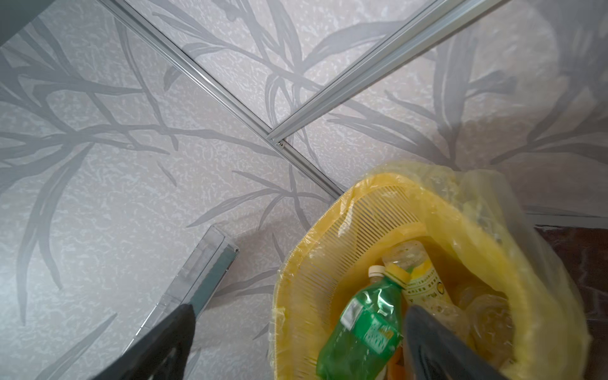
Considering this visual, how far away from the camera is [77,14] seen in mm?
484

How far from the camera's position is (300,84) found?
0.437 m

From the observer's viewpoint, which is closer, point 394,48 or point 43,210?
point 394,48

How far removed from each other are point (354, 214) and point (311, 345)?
17.9 centimetres

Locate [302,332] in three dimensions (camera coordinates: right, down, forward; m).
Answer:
(0.009, 0.180, 0.291)

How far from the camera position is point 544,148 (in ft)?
0.967

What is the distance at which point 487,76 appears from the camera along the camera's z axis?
0.262 m

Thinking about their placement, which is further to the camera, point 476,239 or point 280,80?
point 280,80

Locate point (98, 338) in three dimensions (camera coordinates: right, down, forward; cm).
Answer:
(-45.9, 32.0, 49.5)

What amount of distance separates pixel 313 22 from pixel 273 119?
11.78 inches

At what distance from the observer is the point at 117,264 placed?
1.679 feet

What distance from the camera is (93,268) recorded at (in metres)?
0.492

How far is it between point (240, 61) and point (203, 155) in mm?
254

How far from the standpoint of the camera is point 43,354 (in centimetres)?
45.5

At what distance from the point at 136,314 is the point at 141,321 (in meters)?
0.021

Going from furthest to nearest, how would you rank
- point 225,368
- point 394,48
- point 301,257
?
1. point 225,368
2. point 301,257
3. point 394,48

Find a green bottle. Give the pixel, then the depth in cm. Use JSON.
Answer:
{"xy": [364, 328], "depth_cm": 23.8}

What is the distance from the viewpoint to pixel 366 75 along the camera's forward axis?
0.987 feet
